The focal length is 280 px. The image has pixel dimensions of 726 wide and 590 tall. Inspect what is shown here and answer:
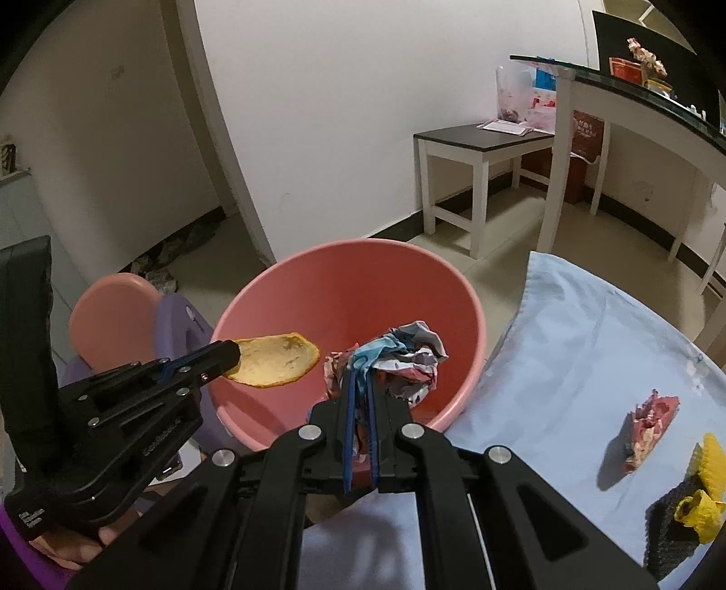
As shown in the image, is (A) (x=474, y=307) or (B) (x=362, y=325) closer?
(A) (x=474, y=307)

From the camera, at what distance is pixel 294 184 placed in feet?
2.466

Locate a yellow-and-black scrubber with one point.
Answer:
(690, 508)

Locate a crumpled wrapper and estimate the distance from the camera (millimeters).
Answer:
(399, 359), 128 millimeters

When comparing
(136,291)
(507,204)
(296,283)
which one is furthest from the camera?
(507,204)

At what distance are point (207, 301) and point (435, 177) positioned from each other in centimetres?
114.3

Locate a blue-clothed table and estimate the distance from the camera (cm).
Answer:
(590, 345), 18.1 cm

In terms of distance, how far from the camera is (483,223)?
0.914m

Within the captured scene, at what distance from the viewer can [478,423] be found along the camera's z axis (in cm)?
16.2

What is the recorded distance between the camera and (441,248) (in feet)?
3.600

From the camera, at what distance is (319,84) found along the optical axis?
0.600 m

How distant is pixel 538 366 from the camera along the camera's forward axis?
180 mm

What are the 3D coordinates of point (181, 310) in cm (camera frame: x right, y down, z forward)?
(-35.4, 0.3, 46.8)

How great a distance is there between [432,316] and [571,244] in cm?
122.0

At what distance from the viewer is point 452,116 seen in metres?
0.937

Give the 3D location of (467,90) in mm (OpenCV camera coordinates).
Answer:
(469, -962, 889)

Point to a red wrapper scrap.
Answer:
(649,422)

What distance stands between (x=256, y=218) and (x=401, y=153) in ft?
1.865

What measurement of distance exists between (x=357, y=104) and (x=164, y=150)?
138.3cm

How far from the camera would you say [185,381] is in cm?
11.7

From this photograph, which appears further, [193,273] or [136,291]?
[193,273]
